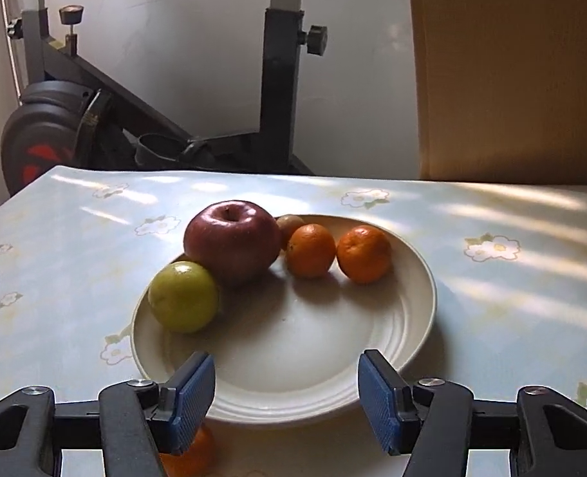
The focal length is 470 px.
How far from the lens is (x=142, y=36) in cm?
114.6

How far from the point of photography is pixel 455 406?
0.290ft

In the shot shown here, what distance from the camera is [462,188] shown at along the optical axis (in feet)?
1.444

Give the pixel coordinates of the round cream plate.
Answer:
(308, 377)

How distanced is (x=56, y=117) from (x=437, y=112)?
871mm

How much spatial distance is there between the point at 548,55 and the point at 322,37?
1.452ft

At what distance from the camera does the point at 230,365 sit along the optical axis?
294mm

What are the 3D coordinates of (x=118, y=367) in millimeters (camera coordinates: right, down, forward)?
(-120, 88, 307)

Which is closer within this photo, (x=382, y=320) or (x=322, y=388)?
(x=322, y=388)

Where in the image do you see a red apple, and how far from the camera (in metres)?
[233, 241], 0.323 metres

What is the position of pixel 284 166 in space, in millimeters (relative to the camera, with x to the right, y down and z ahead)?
(-17, -138, 917)

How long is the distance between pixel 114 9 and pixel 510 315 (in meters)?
1.224

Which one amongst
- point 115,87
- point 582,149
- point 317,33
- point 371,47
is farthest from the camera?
point 371,47

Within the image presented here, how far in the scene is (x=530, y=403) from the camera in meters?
0.080

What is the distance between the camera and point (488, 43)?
403 mm

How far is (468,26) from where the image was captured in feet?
1.313

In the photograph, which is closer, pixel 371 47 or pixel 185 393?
pixel 185 393

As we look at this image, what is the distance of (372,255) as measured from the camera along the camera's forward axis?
12.68 inches

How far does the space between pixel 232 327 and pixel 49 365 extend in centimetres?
14.3
